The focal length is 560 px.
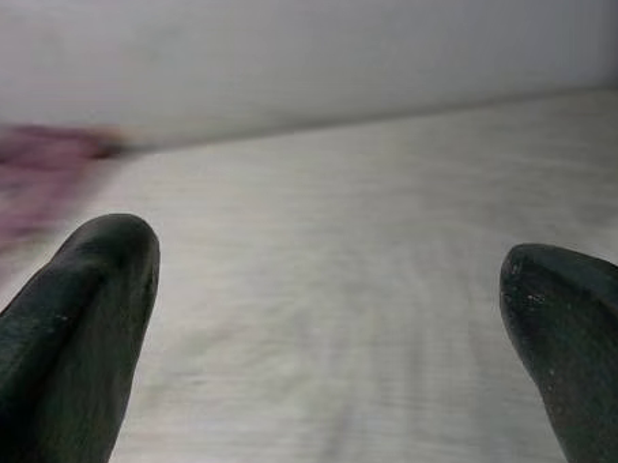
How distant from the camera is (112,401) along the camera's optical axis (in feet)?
0.273

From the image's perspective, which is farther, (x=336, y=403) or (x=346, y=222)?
(x=346, y=222)

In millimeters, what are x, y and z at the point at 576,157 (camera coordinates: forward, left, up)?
(990, -474, 132)

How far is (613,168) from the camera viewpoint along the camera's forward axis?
3.103 ft

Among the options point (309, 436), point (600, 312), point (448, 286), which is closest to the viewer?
point (600, 312)

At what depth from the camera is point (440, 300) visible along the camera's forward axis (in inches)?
27.97

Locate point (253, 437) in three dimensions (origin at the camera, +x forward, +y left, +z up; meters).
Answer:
(0.567, 0.057, -0.209)

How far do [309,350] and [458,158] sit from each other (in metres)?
0.556

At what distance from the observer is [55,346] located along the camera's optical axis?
2.47 inches

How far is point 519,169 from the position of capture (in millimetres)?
982

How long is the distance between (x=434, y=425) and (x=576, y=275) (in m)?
0.505

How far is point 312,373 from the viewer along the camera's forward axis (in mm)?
632

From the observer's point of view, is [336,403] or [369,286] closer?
[336,403]

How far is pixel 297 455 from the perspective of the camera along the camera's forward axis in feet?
1.772

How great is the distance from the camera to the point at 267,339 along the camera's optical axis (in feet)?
2.267

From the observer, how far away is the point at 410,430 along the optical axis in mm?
546

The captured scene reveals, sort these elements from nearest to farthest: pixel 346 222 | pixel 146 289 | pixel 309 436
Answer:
pixel 146 289 < pixel 309 436 < pixel 346 222

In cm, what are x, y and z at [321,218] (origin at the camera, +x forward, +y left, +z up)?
(93.7, -2.0, 2.3)

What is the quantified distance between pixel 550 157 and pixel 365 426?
0.670 m

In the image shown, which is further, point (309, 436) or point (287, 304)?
point (287, 304)

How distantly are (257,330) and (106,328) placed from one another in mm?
643

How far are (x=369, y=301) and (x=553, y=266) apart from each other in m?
0.646
